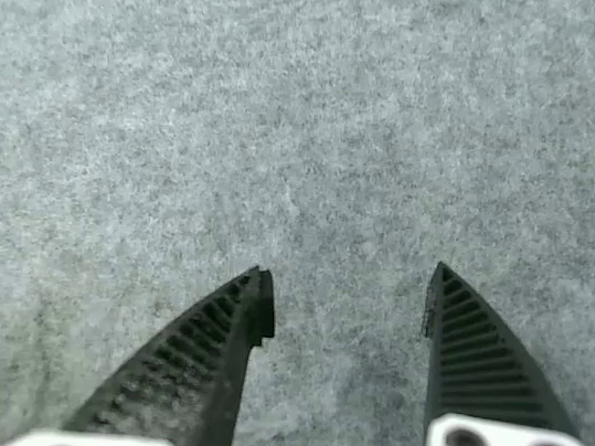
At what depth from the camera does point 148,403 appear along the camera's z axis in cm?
8.6

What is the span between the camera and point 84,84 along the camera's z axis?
194mm

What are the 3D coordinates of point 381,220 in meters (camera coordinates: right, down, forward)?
(0.028, -0.001, 0.167)

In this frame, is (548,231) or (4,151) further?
(4,151)

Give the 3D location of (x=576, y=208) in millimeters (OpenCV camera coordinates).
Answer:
(89, -5, 159)

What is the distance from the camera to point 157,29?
7.72 inches

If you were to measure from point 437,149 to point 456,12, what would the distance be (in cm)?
5.2

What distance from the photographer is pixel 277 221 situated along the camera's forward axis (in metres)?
0.17

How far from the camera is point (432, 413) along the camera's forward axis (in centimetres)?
8.4

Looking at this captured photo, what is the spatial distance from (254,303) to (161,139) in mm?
90

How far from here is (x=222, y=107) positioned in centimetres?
18.4

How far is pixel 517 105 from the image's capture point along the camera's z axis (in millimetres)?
168

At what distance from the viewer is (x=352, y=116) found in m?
0.18

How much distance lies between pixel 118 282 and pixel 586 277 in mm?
152

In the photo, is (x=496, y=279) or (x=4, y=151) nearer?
(x=496, y=279)

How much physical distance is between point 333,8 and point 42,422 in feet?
0.58

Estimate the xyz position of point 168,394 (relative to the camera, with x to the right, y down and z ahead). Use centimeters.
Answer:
(-2.2, 3.0, 8.8)

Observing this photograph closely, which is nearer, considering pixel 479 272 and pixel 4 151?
pixel 479 272

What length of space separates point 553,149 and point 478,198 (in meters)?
0.03

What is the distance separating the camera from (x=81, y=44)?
19.9 centimetres

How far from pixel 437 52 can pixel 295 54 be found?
0.05 metres
